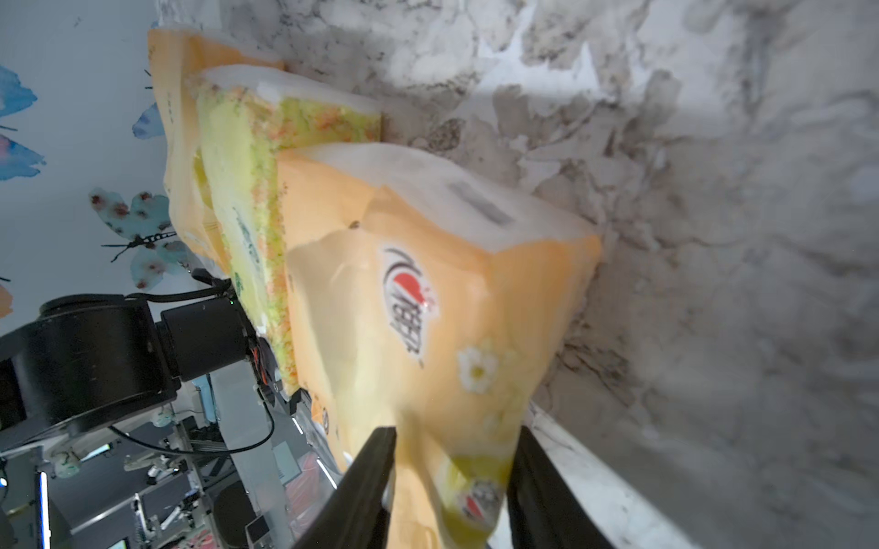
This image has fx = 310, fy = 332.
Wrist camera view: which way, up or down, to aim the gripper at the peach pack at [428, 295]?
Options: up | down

up

